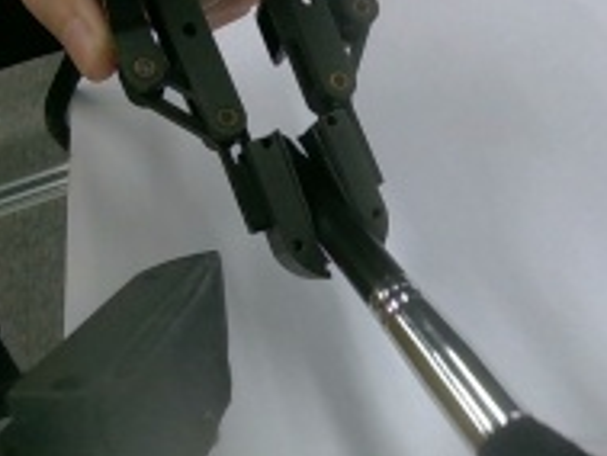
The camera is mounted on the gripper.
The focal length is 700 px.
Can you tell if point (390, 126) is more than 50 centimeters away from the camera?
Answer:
no
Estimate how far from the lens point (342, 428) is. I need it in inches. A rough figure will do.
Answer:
Point (342, 428) lies at roughly 9 inches from the camera.
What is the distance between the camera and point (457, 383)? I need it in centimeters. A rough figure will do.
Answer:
From the lens, point (457, 383) is about 13 centimeters away.
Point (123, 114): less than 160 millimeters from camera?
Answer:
no
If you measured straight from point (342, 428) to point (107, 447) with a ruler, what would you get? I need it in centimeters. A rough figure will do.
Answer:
The vector from point (342, 428) to point (107, 447) has a length of 17 centimeters.
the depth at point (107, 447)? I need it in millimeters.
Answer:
Point (107, 447) is at a depth of 61 millimeters.
